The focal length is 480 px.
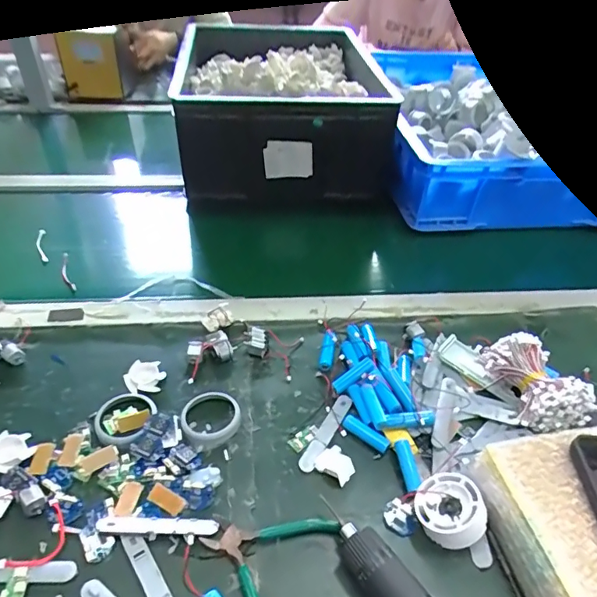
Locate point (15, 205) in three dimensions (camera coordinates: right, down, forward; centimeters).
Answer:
(-47.1, -15.5, 80.1)

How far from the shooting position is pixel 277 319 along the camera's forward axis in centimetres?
59.8

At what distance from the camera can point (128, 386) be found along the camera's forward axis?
498 mm

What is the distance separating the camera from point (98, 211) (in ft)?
2.736

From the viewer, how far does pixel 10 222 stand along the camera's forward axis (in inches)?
32.82

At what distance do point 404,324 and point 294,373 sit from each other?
15.3 centimetres

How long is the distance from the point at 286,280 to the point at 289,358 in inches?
11.98

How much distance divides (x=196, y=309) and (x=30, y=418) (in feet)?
0.695

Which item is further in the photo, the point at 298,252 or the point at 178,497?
the point at 298,252

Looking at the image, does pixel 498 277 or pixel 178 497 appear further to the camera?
pixel 498 277

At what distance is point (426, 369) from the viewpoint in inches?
21.27

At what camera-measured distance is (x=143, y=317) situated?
1.918 ft

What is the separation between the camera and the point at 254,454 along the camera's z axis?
1.507 ft

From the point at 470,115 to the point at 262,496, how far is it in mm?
728

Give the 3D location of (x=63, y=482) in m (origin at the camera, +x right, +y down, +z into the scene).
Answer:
(-0.205, 0.161, 0.421)

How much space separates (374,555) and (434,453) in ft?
0.418

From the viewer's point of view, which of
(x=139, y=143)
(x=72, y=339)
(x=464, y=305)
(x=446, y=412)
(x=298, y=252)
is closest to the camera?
(x=446, y=412)

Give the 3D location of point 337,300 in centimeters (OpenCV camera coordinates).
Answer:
(5.0, 0.2, 61.5)

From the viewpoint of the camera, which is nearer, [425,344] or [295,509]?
[295,509]

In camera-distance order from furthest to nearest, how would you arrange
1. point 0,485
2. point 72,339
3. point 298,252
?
1. point 298,252
2. point 72,339
3. point 0,485

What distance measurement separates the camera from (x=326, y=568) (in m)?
0.385

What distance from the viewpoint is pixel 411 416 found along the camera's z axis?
1.565 ft

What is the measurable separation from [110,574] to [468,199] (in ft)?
2.137
